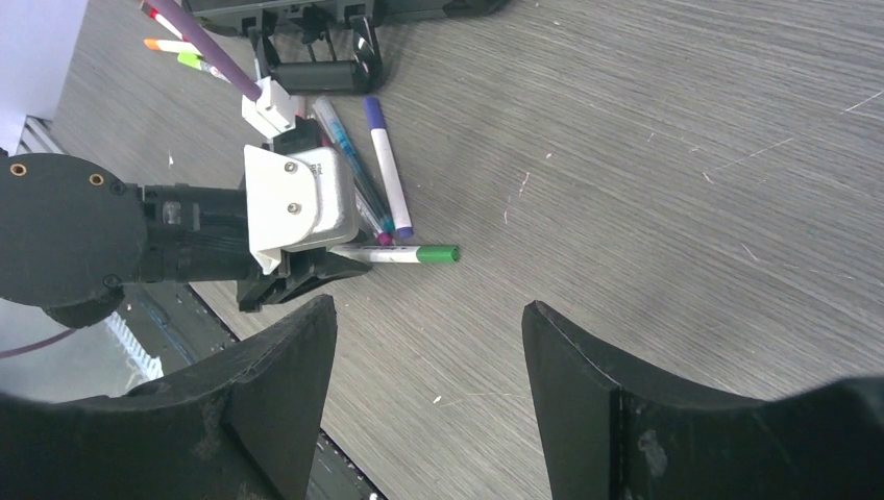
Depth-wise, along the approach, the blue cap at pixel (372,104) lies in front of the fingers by 9.9 in.
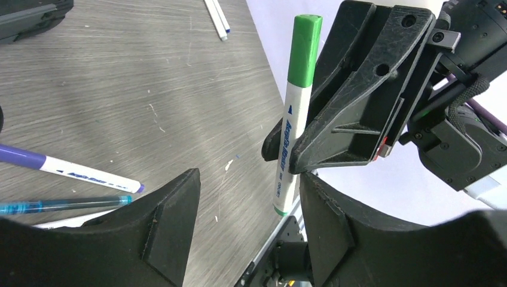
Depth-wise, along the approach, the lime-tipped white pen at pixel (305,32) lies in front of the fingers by 1.0 in.
